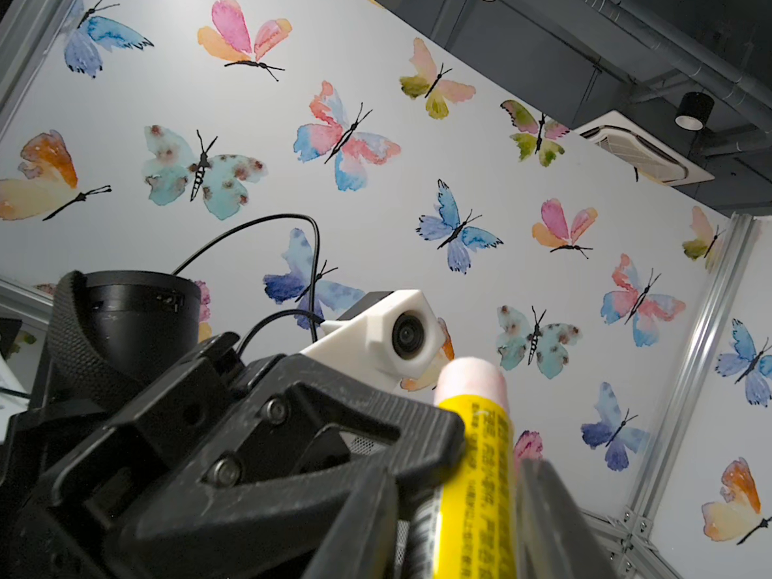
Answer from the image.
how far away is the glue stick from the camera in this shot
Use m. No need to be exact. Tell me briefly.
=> About 0.08 meters.
